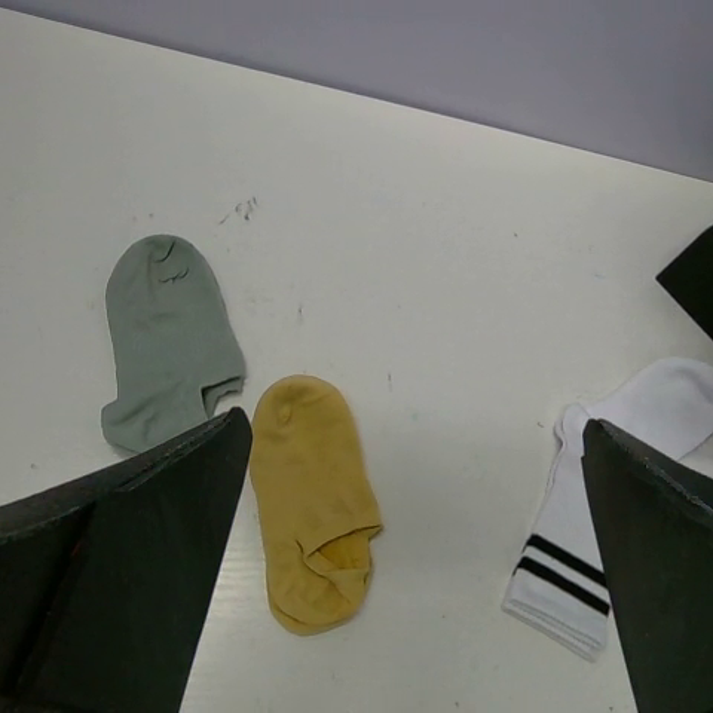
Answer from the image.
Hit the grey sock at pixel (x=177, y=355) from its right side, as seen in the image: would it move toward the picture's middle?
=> No
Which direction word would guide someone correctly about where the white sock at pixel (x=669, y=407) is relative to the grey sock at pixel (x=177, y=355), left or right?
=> Right
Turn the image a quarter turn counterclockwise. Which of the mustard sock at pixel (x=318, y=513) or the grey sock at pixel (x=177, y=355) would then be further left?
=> The grey sock
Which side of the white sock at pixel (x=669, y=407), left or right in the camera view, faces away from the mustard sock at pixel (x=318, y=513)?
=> Right
